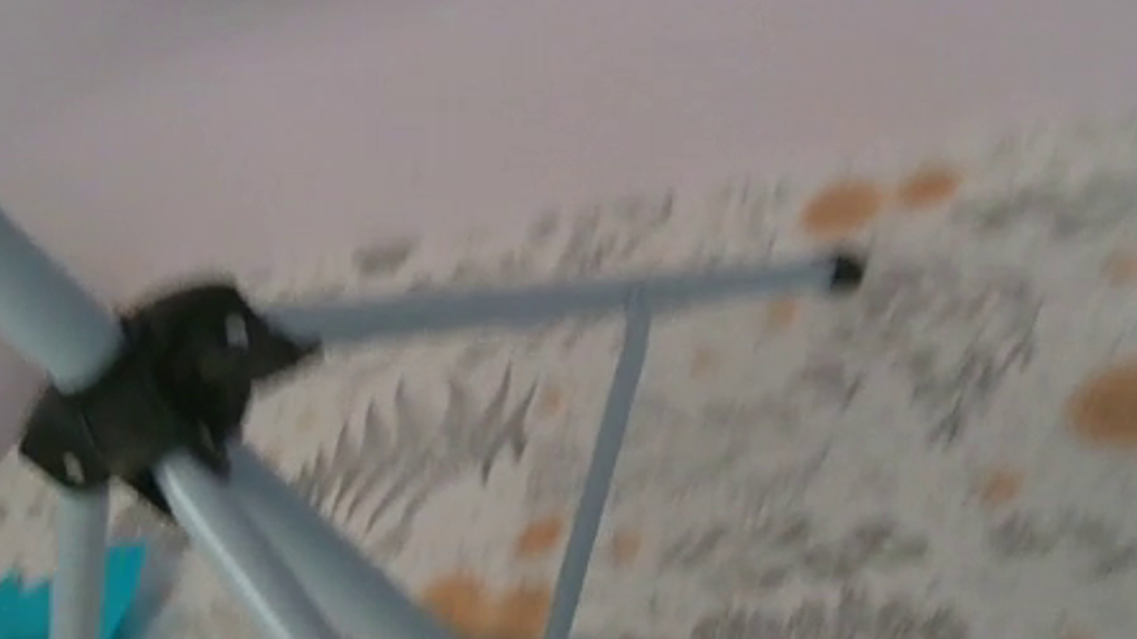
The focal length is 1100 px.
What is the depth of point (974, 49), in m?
0.467
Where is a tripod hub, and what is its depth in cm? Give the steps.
Position in the image: (162, 377)
Opposite edges: (86, 486), (242, 297)
Size in pixels = sqrt((242 - 86)^2 + (486 - 297)^2) = 245 px
Physical size ≈ 5.4 cm
Distance = focal length * physical size / size in pixels = 1100 * 5.4 / 245 = 24.2 cm
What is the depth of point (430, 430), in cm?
56.7
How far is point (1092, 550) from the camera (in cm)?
35.0
